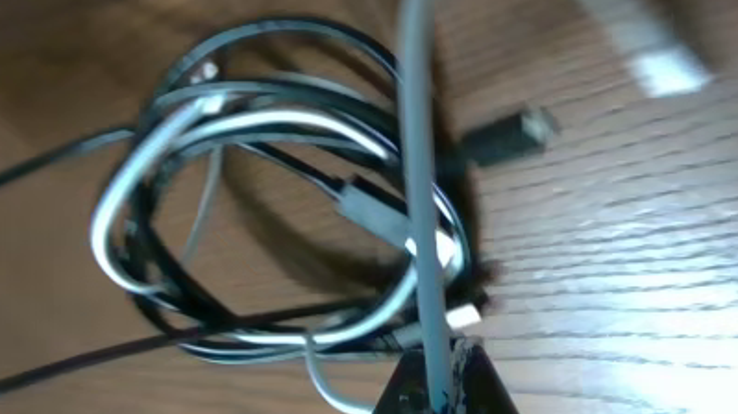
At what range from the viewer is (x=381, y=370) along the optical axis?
245mm

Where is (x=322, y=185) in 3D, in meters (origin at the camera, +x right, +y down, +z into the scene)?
(-0.016, -0.008, 0.219)

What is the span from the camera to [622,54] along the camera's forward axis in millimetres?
156

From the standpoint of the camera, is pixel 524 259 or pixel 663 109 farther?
pixel 524 259

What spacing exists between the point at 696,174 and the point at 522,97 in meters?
0.053

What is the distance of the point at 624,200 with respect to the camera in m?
0.169

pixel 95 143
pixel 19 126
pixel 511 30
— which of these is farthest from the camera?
pixel 19 126

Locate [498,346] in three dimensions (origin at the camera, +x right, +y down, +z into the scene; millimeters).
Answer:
(46, 50, 211)

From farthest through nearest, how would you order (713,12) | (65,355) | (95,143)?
(65,355), (95,143), (713,12)

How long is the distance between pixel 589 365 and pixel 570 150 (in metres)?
0.074

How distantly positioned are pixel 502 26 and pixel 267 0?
0.086 m

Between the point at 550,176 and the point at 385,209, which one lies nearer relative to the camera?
the point at 550,176

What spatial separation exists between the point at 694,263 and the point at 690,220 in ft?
0.044

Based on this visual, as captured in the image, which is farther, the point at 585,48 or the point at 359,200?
the point at 359,200

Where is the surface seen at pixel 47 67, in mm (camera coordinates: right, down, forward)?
(-146, -64, 288)

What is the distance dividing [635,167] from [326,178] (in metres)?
0.106

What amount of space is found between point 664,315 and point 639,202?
37 millimetres

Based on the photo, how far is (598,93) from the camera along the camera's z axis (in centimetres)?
16.3

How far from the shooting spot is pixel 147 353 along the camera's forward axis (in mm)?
329

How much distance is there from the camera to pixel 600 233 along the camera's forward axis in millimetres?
177

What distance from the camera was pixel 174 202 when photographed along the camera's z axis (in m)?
0.274

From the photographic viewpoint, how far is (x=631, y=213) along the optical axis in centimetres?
16.9

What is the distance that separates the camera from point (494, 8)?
170 mm
